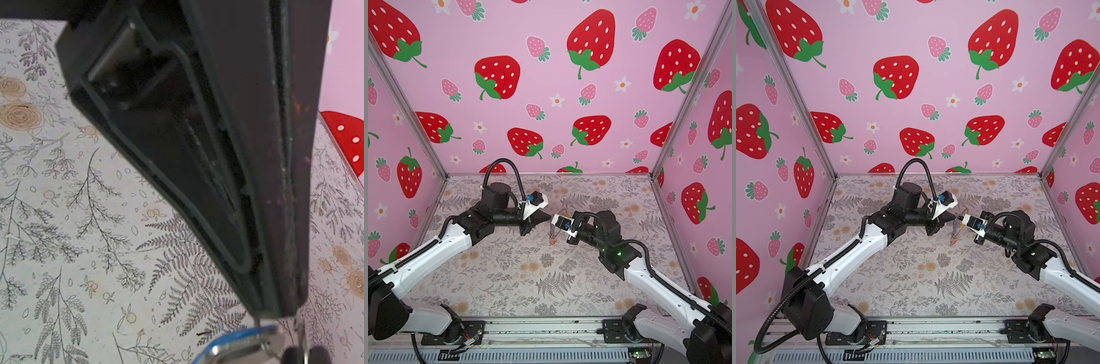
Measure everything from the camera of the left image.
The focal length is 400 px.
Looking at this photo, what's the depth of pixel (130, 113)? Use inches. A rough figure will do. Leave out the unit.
4

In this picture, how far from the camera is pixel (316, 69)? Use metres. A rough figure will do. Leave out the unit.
0.09

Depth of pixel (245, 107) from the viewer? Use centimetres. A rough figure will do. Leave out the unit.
8

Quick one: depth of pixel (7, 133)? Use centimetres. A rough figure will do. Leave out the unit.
46

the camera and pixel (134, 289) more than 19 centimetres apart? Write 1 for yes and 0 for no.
1

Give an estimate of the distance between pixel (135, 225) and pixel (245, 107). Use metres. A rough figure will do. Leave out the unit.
0.37

